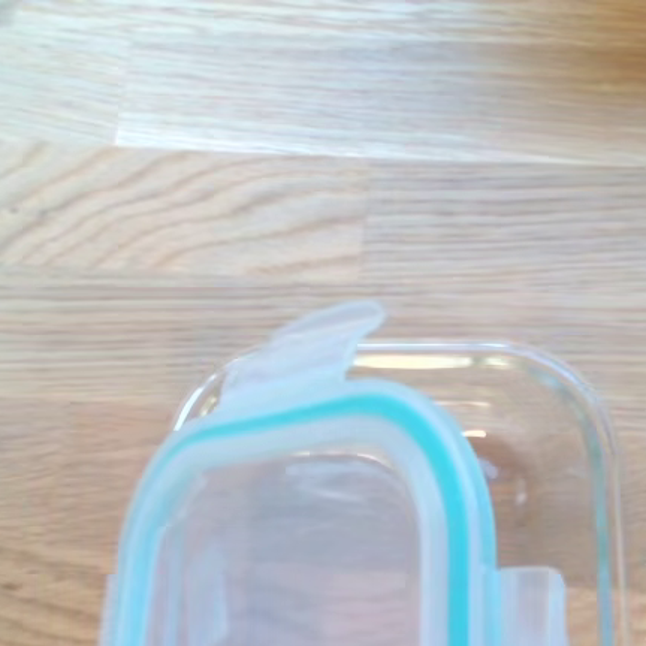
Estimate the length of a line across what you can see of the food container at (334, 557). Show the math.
Physical size ≈ 16.5 cm
Opposite edges: (132, 509), (618, 509)
Apparent size = 618 - 132 = 486 px
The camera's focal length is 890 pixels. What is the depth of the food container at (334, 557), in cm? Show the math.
Depth = focal length · physical size / apparent size = 890 · 16.5 / 486 = 30.2 cm
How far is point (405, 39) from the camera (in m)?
0.36
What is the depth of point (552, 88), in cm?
34.6
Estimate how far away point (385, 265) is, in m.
0.33
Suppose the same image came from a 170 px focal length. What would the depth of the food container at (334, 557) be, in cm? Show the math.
Depth = focal length · physical size / apparent size = 170 · 16.5 / 486 = 5.8 cm
